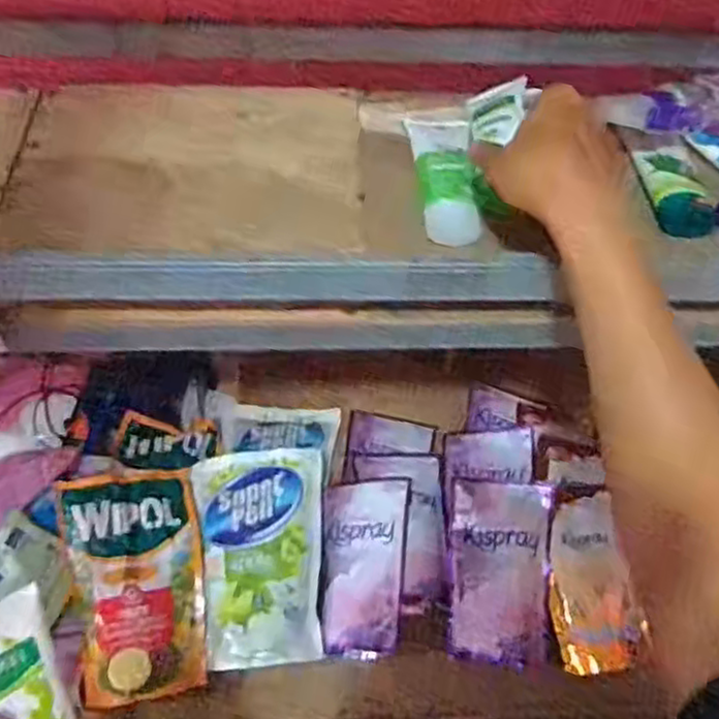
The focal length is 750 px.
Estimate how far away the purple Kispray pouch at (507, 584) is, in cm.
82.1
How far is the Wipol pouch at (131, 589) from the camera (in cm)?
78.8
